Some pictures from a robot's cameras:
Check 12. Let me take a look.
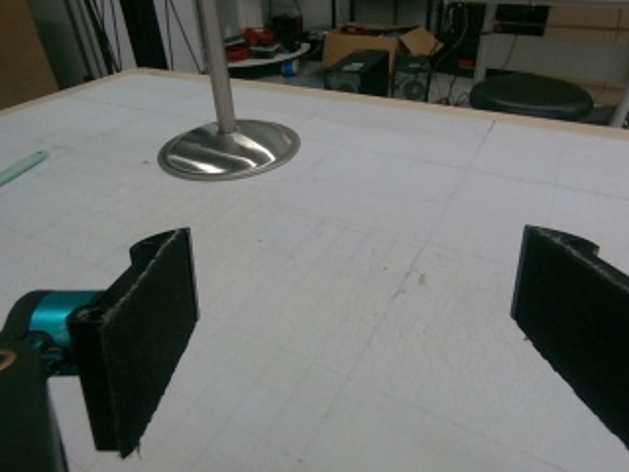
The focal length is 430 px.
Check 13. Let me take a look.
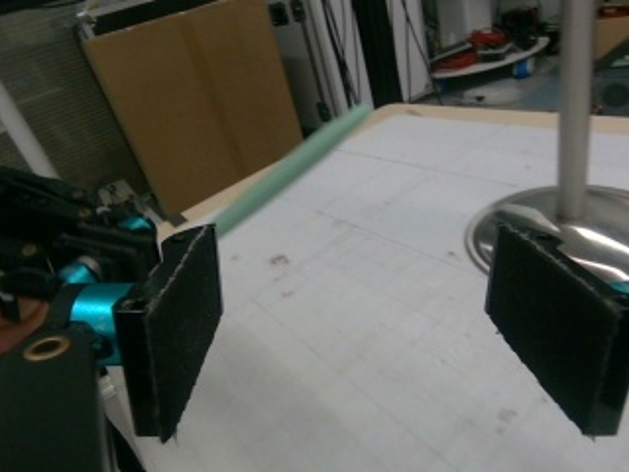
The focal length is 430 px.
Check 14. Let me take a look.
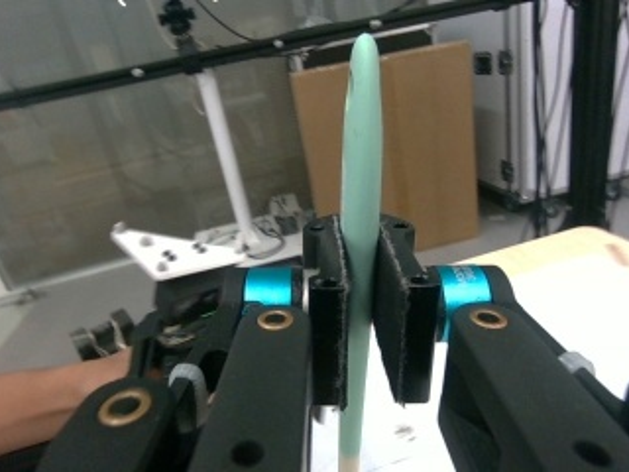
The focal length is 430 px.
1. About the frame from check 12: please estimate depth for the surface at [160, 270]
3.2 in
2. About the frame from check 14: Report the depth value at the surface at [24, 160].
88.5 in
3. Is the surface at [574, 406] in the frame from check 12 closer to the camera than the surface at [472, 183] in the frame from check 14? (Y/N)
Y
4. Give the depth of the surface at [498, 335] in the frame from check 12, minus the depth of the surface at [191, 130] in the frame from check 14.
-86.1 in
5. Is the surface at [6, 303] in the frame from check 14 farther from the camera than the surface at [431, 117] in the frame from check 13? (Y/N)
Y
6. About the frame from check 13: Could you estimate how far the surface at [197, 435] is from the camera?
10.3 in
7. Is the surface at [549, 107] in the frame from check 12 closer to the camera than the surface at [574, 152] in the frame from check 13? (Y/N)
N
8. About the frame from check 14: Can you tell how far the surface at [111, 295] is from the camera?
88.2 in
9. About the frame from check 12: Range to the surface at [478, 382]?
8.4 in
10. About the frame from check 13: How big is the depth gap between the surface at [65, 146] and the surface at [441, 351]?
78.7 in
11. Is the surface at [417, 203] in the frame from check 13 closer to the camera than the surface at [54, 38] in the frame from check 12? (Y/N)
Y
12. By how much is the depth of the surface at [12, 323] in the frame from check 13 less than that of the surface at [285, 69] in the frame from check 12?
120.0 in
